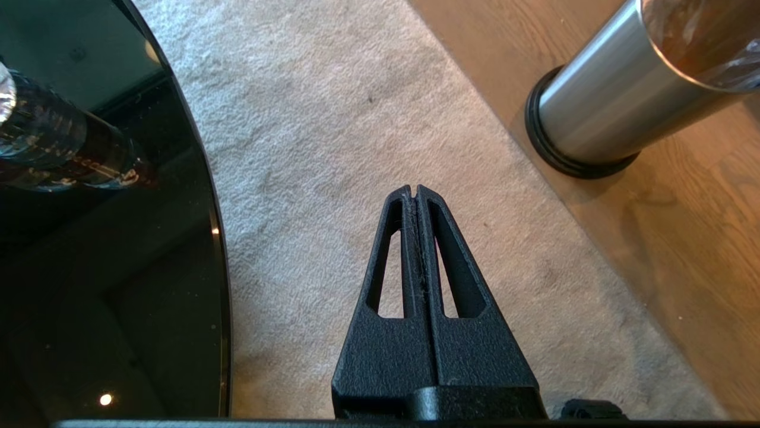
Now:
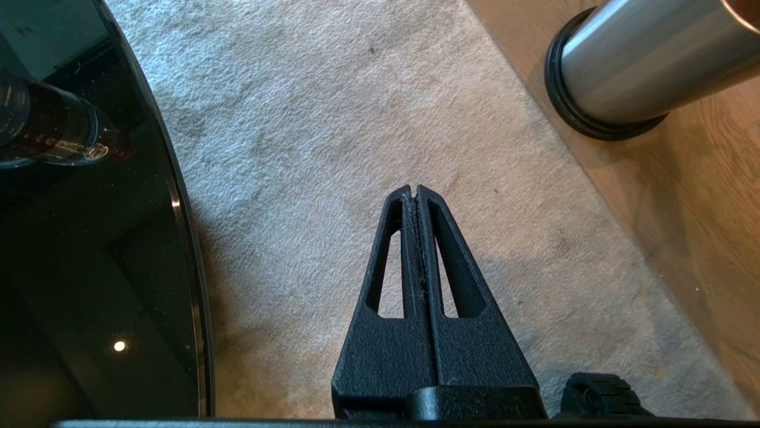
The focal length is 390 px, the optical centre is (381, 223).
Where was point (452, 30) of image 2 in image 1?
[441, 82]
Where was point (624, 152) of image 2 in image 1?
[601, 189]
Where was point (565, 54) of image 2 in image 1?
[542, 103]
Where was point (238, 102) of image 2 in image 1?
[248, 144]
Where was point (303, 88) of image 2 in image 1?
[308, 132]
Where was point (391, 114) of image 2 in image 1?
[388, 155]
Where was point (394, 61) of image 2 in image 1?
[390, 109]
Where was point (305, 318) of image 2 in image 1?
[305, 346]
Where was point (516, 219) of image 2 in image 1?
[505, 251]
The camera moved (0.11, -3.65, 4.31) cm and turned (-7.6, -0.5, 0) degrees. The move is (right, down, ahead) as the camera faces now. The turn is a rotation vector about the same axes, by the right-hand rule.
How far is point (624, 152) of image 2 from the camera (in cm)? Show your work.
In image 1: (601, 189)
Lens distortion: small
With the camera's turn undone = (601, 189) rotated by (7.6, 0.5, 0) degrees = (610, 136)
Shift in y = 136 − 152 = -16 px
Pixels from centre = 136 − 223 = -87 px
Depth = (focal length × move down − pixels from centre × move ahead) / shift = (390 × (-3.65) − (-87) × 4.31) / (-16) = (-1423.5 − (-374.97)) / (-16) = -1048.53 / (-16) = 65.5 cm
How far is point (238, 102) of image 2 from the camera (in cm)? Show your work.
In image 1: (248, 144)
Lens distortion: small
With the camera's turn undone = (248, 144) rotated by (7.6, 0.5, 0) degrees = (247, 89)
Shift in y = 89 − 102 = -13 px
Pixels from centre = 89 − 223 = -134 px
Depth = (focal length × move down − pixels from centre × move ahead) / shift = (390 × (-3.65) − (-134) × 4.31) / (-13) = (-1423.5 − (-577.54)) / (-13) = -845.96 / (-13) = 65.1 cm
